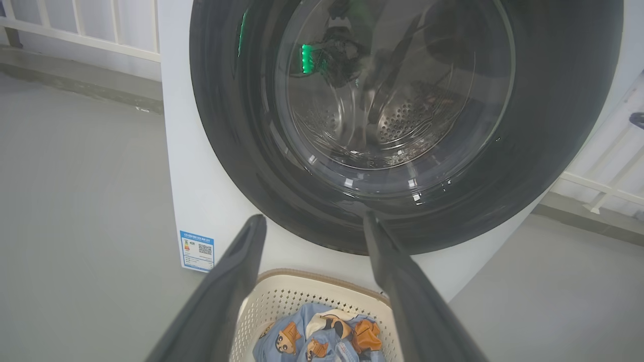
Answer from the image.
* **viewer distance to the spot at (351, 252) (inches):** 16
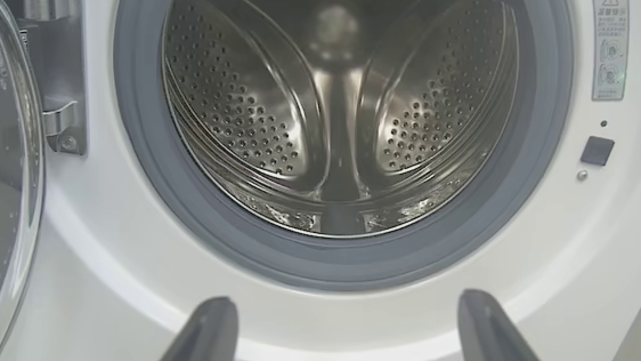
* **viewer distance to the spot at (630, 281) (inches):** 18
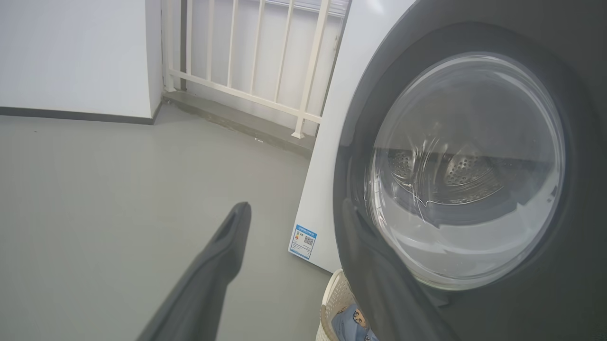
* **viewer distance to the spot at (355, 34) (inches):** 17
